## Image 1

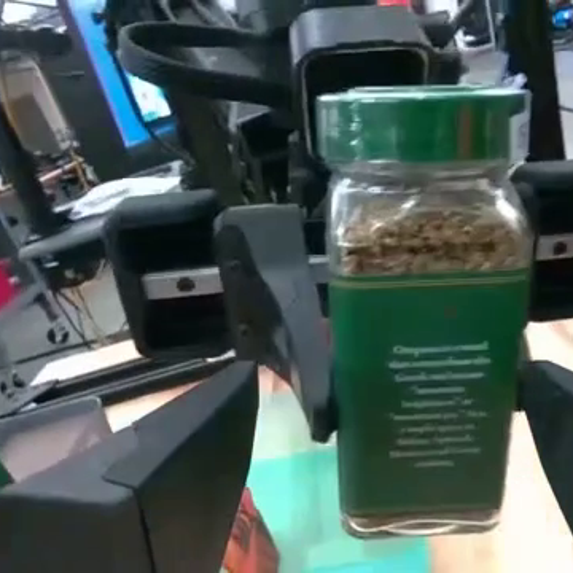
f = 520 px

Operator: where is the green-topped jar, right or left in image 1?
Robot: Right
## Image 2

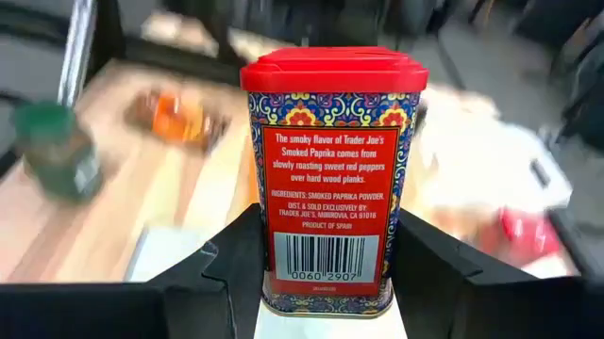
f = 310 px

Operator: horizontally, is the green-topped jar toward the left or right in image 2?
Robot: Left
